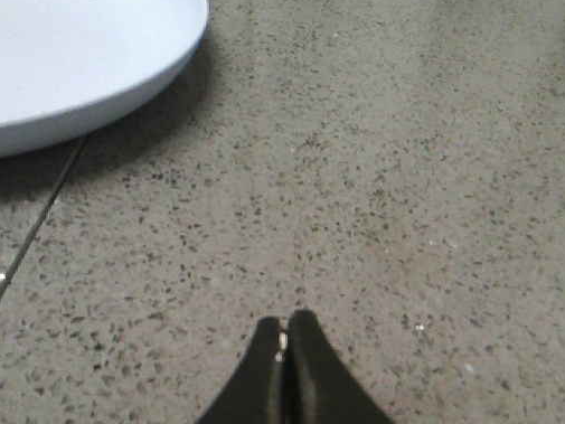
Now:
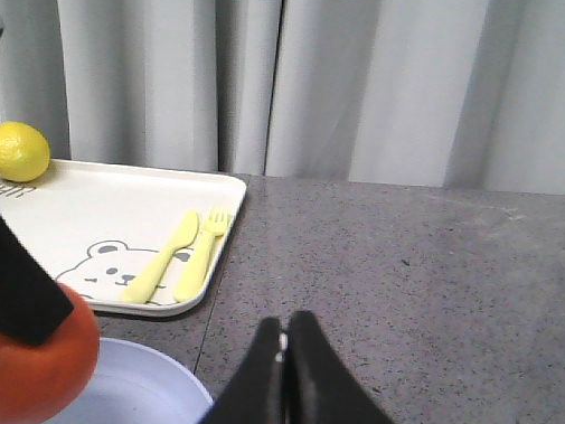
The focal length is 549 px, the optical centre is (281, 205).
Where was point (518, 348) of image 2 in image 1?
[541, 14]
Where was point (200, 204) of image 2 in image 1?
out of view
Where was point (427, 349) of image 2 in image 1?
[440, 5]
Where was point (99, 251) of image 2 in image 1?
out of view
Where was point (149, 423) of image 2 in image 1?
[114, 15]
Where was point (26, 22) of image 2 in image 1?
out of view
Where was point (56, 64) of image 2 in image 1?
out of view
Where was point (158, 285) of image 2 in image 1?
out of view
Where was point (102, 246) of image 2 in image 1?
out of view
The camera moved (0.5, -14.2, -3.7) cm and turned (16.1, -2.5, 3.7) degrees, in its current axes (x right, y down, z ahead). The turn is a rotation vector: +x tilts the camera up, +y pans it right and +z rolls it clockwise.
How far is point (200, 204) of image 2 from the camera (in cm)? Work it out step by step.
In image 1: out of view, so can't triangulate
Depth by eye ≈ 61.2 cm
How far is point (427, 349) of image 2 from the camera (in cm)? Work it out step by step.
In image 1: (440, 5)
Lens distortion: small
Without the rotation = (440, 5) rotated by (-16.1, 2.5, -3.7) degrees = (448, 156)
Shift in y = 156 - 349 = -193 px
Pixels from centre = 156 - 205 = -49 px
Depth = (focal length × move down - pixels from centre × move ahead) / shift = (549 × (-14.2) - (-49) × (-3.7)) / (-193) = (-7795.8 - 181.3) / (-193) = -7977.1 / (-193) = 41.3 cm
